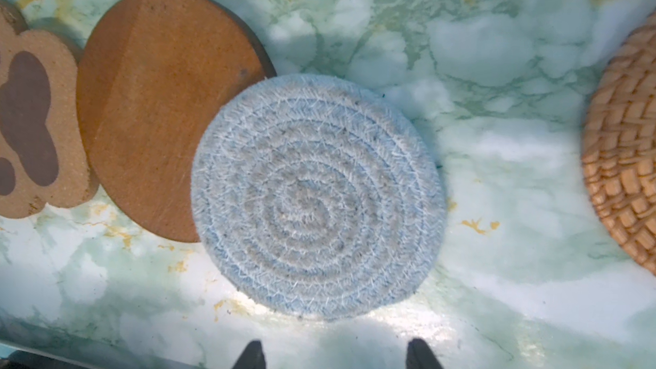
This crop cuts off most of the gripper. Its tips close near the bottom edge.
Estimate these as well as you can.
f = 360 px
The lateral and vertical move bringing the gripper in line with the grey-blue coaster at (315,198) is 0.005 m to the left and 0.007 m up.
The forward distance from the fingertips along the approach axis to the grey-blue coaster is 0.064 m.
